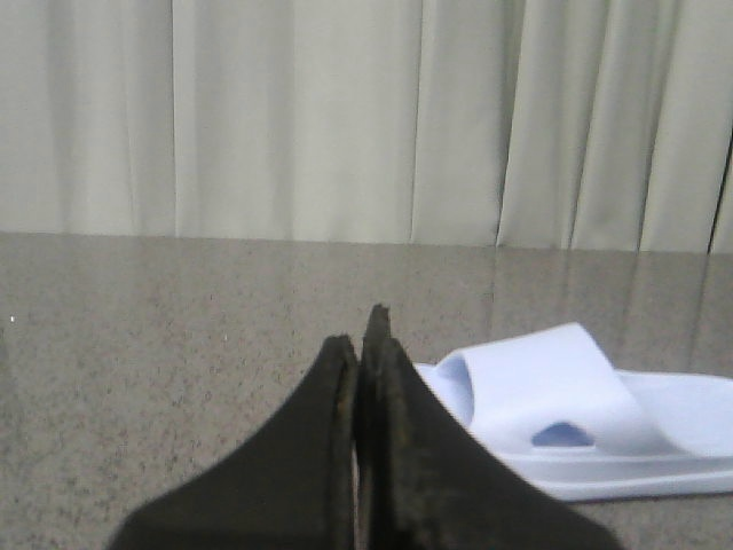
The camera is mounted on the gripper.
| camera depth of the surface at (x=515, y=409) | 295 millimetres. |
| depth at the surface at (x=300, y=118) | 724 millimetres. |
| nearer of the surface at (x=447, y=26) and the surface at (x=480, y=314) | The surface at (x=480, y=314). |
